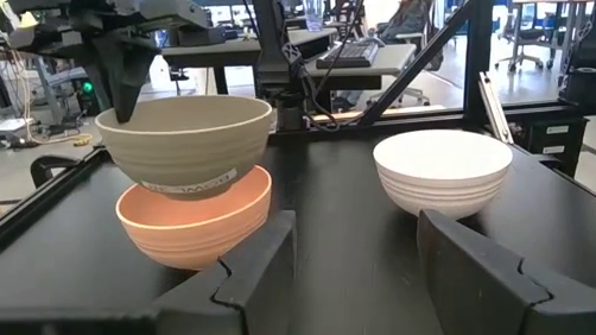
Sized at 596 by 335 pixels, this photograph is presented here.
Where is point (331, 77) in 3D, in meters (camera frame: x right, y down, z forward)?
(0.105, -0.273, 1.162)

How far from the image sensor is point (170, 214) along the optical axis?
43.8 centimetres

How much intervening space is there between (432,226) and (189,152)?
23.1 centimetres

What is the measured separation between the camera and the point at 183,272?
404 mm

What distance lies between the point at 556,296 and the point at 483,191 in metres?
0.35

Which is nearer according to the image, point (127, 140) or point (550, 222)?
point (127, 140)

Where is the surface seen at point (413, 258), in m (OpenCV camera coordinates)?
(0.118, 0.092, 0.383)

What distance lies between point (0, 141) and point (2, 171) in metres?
0.98

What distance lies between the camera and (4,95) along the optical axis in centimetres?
426.0

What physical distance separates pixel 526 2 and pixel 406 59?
4053 millimetres

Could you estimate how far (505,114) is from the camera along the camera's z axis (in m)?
0.77

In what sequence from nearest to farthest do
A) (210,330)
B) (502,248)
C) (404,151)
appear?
(210,330) → (502,248) → (404,151)

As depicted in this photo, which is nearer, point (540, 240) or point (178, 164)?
point (178, 164)

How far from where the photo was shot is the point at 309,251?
416 mm

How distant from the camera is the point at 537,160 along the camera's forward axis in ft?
1.84

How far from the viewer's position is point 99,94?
37.0 cm

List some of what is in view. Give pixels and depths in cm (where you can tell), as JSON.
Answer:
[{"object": "salmon-orange bowl", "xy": [194, 221]}, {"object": "olive-brown bowl", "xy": [183, 140], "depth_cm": 28.6}]

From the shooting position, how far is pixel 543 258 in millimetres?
358
